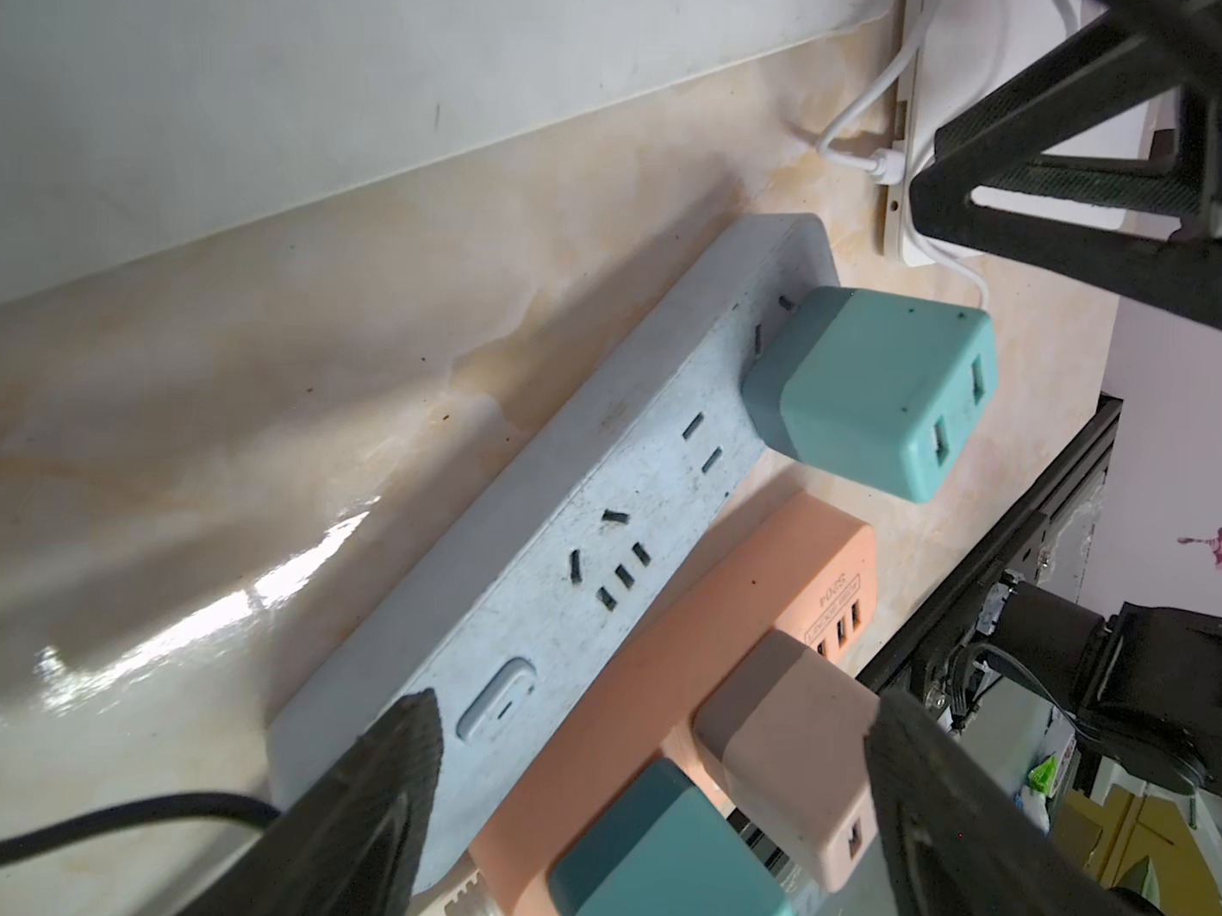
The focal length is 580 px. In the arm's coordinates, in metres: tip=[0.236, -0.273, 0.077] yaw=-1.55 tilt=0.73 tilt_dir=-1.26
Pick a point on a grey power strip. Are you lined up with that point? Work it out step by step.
Grey power strip: pixel (575, 523)
Where the gripper would land if it went straight down: (531, 620)
Gap right in the image ~ 0.011 m
Gap up in the image ~ 0.018 m
Image right, in the arm's axes = (cos(yaw), sin(yaw)) = (cos(-1.55), sin(-1.55)) = (0.021, -1.000)
Image up, in the arm's axes = (-sin(yaw), cos(yaw)) = (1.000, 0.021)
Move = gap right * image right + gap up * image up = 0.011 * (0.021, -1.000) + 0.018 * (1.000, 0.021) = (0.018, -0.011) m
New position = tip + move = (0.236, -0.273) + (0.018, -0.011) = (0.254, -0.284) m
Distance to move = sqrt(0.018**2 + (-0.011)**2) = 0.021 m
Lined up (within 0.02 m)? 0.021 >= 0.02, so no
